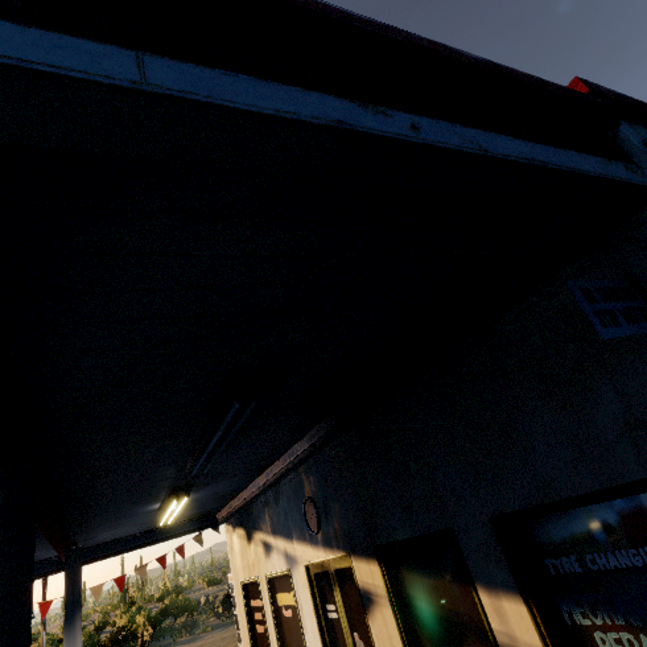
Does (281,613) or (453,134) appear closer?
(453,134)

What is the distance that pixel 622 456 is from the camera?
9.66ft

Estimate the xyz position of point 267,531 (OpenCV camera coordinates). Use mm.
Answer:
(-1202, 4448, 9671)

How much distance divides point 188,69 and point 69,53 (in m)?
0.32

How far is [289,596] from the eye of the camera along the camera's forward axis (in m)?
8.84

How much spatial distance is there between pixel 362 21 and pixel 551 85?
140cm

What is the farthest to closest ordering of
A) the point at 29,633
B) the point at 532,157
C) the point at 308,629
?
the point at 308,629 > the point at 29,633 > the point at 532,157

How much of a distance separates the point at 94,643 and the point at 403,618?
3472 centimetres

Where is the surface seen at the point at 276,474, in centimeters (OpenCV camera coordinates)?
(-87, 279, 827)

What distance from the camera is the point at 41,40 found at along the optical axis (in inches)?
42.4

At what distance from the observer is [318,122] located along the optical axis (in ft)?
4.55

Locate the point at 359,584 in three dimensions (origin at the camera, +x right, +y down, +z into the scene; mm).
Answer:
(520, 3608, 6270)

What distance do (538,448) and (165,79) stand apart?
366 centimetres

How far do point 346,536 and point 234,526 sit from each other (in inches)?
261

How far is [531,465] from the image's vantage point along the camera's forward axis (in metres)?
3.60

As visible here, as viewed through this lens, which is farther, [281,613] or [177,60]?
[281,613]

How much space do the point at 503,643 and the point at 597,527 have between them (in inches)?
65.0

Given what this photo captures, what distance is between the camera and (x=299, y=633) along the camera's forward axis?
28.0ft

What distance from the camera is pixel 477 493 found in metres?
4.16

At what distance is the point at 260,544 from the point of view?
10.1 m

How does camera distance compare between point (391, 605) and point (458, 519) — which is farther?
point (391, 605)

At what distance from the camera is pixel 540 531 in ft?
12.0

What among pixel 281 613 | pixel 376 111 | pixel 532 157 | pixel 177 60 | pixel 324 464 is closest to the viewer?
pixel 177 60
